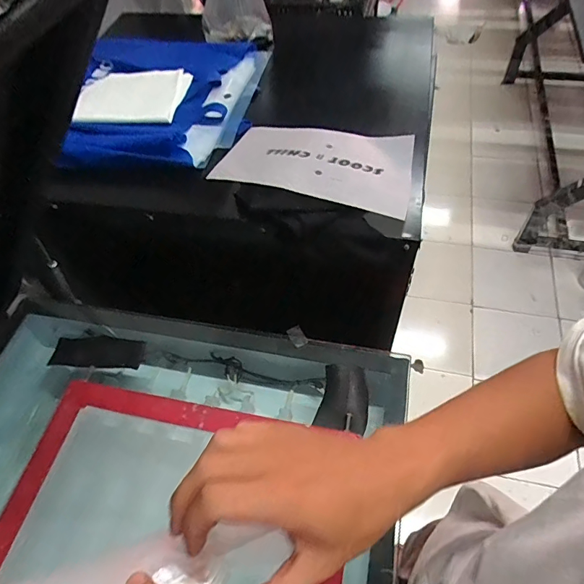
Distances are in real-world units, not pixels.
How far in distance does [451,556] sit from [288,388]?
16.37 inches

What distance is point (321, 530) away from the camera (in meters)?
0.253

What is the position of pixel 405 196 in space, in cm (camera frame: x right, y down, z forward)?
(17.4, -14.8, 66.4)

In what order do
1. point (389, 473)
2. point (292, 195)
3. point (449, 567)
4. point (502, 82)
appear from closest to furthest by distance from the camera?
1. point (389, 473)
2. point (449, 567)
3. point (292, 195)
4. point (502, 82)

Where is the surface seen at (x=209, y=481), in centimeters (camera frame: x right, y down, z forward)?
(-4.9, 11.2, 25.4)

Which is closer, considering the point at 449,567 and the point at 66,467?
the point at 449,567

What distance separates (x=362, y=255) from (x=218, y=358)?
1.234ft

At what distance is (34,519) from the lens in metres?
0.723

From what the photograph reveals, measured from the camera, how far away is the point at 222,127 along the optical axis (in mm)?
773

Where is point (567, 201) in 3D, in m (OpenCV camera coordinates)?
(0.887, -0.292, 1.385)

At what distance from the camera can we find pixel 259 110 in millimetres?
1441

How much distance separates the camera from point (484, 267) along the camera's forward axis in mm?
1575

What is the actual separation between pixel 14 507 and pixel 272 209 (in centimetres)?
55.1

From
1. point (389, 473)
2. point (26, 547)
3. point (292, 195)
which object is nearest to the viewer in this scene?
point (389, 473)

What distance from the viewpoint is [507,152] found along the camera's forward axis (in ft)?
6.028

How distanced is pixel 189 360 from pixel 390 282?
433mm

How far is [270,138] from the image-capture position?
2.425ft

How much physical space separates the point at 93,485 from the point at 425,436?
67.2cm

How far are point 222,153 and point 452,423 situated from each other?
0.597 meters

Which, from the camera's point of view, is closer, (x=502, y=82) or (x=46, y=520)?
(x=46, y=520)

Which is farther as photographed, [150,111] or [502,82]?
[502,82]

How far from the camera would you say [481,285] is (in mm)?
1537

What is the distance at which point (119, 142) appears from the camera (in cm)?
74.5
